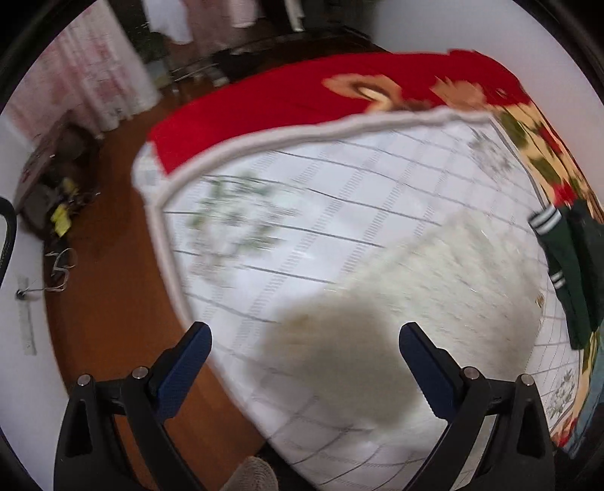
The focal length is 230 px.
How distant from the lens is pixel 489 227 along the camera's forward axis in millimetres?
291

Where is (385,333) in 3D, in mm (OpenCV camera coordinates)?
(99, 89, 252)

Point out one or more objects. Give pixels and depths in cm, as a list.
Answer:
- red floral blanket (283, 94): 38.1 cm
- large cream-white fuzzy garment (446, 286): 26.3 cm
- white quilted bed cover (302, 196): 30.2 cm
- brown wooden floor (105, 295): 77.4 cm

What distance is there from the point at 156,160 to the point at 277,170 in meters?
0.289

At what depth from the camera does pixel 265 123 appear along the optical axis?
353 mm

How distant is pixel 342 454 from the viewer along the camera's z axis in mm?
219

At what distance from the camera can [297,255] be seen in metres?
0.282

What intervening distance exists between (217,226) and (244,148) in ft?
0.445

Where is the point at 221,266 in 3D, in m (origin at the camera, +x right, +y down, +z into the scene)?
(-0.108, 0.010, 0.294)

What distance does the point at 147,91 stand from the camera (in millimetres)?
1031

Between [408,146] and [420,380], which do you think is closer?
[420,380]

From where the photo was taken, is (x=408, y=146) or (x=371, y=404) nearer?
(x=371, y=404)

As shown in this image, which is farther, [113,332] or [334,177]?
[113,332]

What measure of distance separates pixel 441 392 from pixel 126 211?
1291mm

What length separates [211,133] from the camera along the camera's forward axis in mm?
357

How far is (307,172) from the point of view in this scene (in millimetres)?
314

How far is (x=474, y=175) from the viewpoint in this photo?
32.4 cm

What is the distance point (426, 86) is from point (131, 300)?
1.251 m
